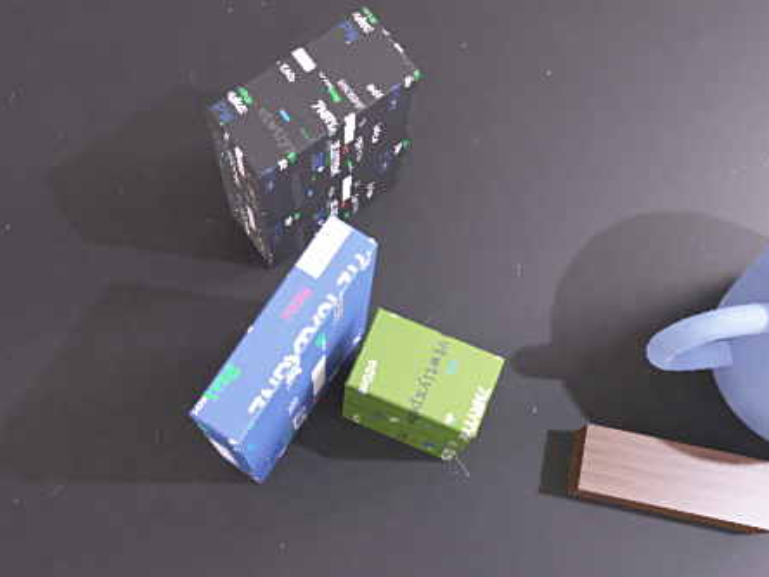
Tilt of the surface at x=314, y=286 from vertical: 90 degrees
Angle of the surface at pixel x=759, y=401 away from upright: 5 degrees
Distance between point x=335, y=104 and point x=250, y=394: 10.7 cm
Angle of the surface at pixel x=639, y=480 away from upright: 90 degrees
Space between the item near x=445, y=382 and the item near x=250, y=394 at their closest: 0.7 cm
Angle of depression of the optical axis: 72 degrees
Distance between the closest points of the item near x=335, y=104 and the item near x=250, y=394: 2.8 cm
